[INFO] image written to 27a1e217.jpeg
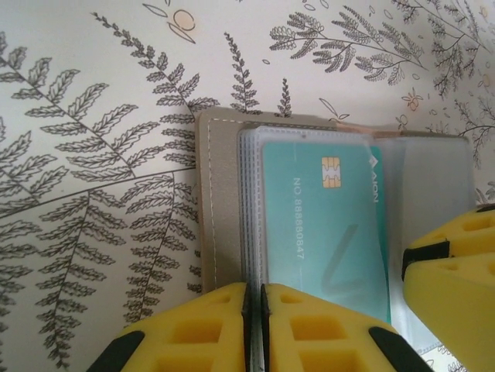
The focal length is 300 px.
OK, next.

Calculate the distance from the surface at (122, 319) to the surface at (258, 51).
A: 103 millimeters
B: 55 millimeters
A
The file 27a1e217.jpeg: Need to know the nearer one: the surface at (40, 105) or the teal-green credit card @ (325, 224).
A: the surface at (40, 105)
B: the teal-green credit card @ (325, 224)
A
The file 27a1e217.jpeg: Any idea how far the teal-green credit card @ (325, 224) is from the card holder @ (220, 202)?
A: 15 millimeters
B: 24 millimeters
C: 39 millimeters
C
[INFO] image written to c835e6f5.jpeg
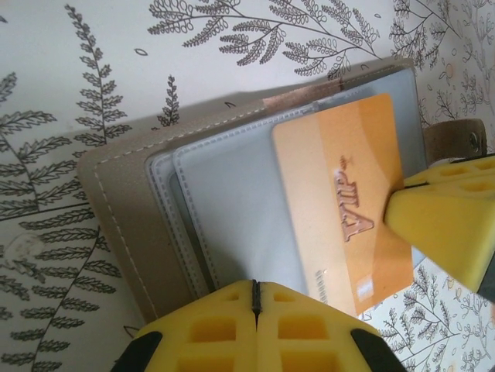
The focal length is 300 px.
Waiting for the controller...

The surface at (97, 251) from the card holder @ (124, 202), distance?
15 millimeters
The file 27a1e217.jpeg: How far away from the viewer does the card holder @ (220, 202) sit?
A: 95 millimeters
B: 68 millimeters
A
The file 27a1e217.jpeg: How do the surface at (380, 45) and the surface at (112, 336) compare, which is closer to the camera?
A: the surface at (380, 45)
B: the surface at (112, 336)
B
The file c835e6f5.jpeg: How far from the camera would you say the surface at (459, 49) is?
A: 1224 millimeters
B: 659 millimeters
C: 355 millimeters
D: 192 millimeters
D
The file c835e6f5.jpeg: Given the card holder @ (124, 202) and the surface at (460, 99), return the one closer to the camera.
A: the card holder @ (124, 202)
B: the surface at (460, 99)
A
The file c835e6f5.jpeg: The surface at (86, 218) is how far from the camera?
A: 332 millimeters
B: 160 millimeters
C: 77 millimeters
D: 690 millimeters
C
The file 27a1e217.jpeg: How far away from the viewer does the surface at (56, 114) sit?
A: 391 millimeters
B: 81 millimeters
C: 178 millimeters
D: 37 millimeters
B
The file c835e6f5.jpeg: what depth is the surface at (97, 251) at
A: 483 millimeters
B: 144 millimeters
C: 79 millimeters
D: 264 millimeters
C
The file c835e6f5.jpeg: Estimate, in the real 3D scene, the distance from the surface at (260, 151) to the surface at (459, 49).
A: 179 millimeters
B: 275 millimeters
A
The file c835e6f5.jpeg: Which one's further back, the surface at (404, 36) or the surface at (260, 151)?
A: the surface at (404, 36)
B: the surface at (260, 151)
A
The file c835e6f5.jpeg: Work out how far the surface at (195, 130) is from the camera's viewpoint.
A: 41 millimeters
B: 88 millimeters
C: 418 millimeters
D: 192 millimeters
B
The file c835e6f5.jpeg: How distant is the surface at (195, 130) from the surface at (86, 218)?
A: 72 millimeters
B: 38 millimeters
B
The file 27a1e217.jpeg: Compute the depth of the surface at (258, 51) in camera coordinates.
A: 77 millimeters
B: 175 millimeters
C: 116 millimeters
C
